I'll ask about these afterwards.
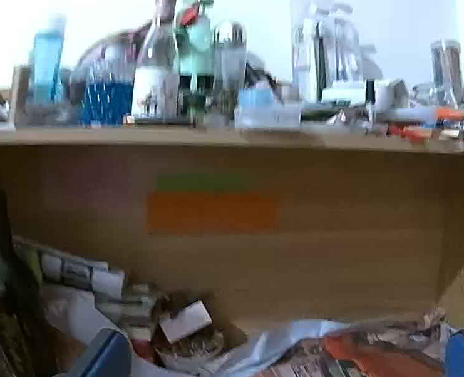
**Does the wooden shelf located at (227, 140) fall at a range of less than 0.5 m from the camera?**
Yes.

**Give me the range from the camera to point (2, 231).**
0.357 m.

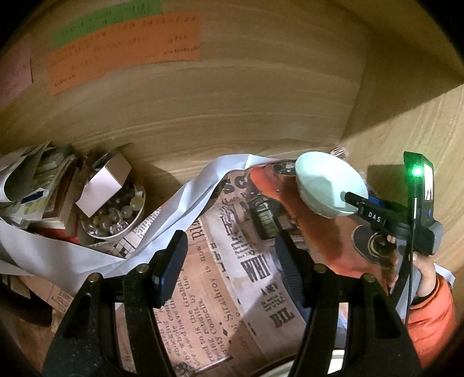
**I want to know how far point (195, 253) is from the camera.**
0.211 m.

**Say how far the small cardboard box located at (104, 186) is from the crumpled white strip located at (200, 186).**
0.133 m.

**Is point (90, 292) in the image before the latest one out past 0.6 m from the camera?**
No.

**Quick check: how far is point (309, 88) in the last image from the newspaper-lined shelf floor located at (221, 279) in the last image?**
0.307 m.

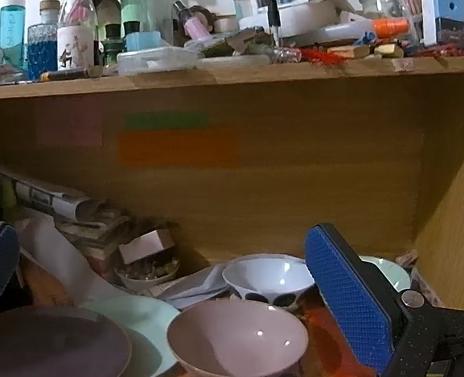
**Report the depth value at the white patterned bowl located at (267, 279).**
0.544 m.

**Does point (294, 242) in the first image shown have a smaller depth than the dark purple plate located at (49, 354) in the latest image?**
No.

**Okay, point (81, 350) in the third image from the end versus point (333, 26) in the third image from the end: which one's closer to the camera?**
Point (81, 350) in the third image from the end.

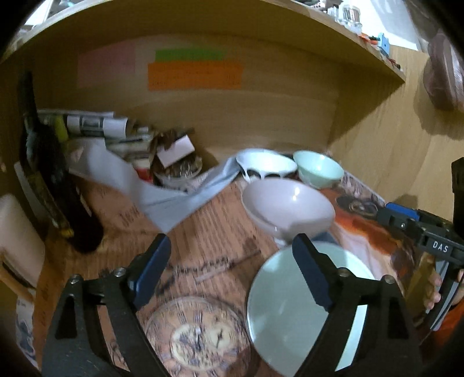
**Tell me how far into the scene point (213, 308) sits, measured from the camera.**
0.175 m.

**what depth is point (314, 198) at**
0.306 m.

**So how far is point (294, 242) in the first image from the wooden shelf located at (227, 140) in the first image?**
0.291 m.

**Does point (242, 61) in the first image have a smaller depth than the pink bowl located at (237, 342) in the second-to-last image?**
No.

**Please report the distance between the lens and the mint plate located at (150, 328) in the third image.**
0.437 m.

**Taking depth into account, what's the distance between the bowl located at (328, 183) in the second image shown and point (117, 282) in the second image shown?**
0.346 m.

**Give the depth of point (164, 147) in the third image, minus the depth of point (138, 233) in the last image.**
0.293 m.

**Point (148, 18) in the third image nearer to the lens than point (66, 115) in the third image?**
Yes.

